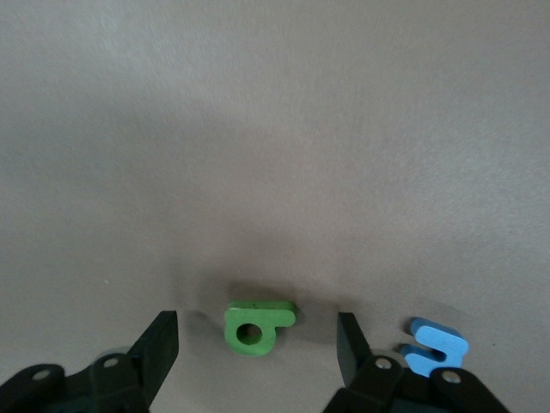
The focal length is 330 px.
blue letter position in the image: 436,347
